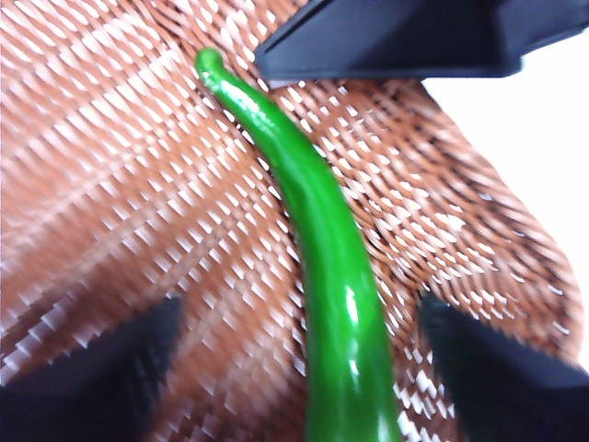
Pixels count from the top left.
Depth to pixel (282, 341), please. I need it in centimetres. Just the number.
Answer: 13.0
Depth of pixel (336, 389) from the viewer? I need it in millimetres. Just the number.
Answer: 96
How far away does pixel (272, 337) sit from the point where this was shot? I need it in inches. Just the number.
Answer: 5.1
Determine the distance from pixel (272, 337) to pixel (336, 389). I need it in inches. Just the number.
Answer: 1.5
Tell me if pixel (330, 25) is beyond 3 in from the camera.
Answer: yes
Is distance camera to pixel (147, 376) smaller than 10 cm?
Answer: yes
